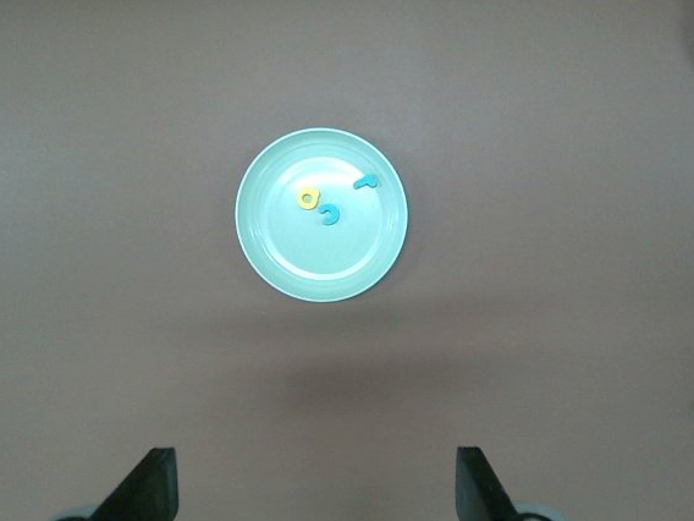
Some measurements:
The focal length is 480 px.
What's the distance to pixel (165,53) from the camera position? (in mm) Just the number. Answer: 558
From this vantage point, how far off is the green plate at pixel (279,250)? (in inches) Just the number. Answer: 22.4
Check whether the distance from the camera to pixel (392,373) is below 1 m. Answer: yes
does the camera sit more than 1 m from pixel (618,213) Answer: no
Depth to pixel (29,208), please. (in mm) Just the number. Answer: 584
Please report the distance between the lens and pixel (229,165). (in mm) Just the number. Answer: 569
